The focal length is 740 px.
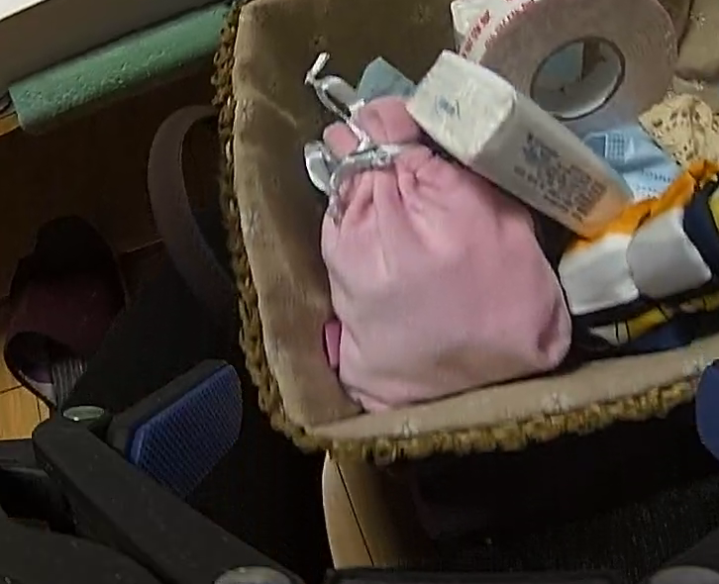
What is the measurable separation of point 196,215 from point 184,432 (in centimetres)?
13.6

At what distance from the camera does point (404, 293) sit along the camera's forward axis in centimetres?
24.0

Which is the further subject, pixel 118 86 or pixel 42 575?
pixel 118 86

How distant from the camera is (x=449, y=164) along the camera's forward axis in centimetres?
25.6

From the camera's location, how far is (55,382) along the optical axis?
54.2 cm

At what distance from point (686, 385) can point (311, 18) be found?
0.20 metres

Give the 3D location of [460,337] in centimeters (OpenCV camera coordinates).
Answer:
(3.2, 1.5, 24.0)

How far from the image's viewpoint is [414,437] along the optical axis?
0.22 meters

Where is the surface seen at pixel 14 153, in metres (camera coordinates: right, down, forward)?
(-0.329, -0.118, 0.637)

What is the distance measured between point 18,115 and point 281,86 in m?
0.19

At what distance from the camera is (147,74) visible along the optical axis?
382mm

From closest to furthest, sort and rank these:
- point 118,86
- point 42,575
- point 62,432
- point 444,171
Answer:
1. point 42,575
2. point 62,432
3. point 444,171
4. point 118,86

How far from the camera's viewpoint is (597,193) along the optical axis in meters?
0.25

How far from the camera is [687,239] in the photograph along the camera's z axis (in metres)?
0.21

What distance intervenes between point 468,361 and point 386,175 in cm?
7.1

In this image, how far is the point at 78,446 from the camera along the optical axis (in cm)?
9.3

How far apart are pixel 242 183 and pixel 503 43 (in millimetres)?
107

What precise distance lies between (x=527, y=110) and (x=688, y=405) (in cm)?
11.2

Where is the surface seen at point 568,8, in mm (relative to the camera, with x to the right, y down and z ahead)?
(75, -103, 247)

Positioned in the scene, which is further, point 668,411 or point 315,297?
point 315,297

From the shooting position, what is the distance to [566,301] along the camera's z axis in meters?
0.26

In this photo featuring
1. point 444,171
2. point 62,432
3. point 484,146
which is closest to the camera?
point 62,432

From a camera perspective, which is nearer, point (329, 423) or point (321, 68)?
point (329, 423)
